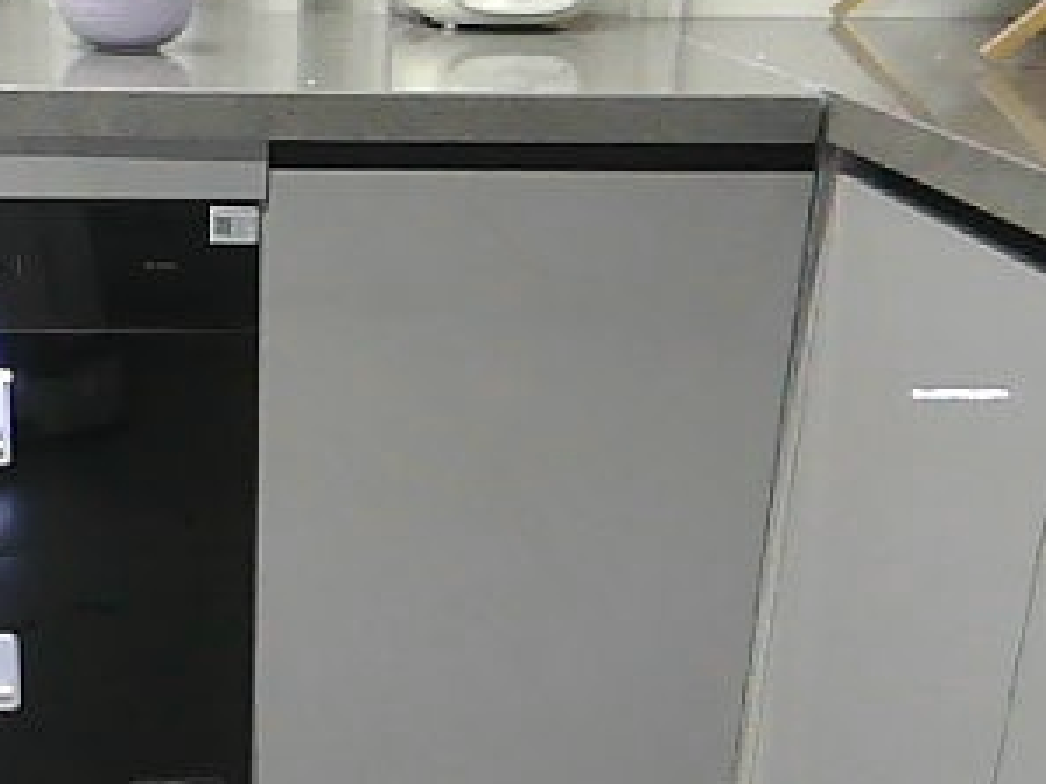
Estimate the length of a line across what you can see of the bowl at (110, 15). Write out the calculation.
Real size ≈ 11.9 cm
Edges: (61, 15), (194, 15)
Apparent size = 194 - 61 = 133 px
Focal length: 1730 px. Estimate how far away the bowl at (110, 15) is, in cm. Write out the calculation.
Distance from the camera = focal length * real size / apparent size = 1730 * 11.9 / 133 = 154.8 cm
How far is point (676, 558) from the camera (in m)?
1.583
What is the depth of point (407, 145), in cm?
141.9
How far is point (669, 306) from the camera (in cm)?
148.8
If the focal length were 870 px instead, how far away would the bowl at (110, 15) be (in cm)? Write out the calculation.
Distance from the camera = focal length * real size / apparent size = 870 * 11.9 / 133 = 77.8 cm
